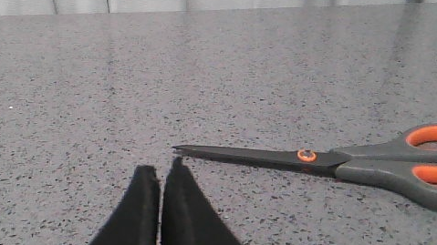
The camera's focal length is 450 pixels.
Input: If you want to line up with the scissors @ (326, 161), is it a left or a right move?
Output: right
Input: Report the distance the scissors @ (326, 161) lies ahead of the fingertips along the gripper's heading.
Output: 0.132 m
